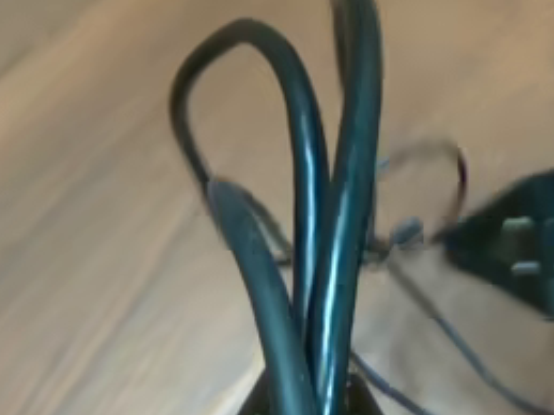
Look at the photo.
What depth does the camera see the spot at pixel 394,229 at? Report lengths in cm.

About 52.7 centimeters

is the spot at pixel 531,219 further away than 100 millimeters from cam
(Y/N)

Y

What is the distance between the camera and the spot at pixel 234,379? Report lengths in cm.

About 48.6 centimeters

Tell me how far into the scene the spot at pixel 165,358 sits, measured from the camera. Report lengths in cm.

About 50.2 centimeters

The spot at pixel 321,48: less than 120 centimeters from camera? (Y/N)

Y

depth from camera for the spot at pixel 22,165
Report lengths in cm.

About 61.4 centimeters

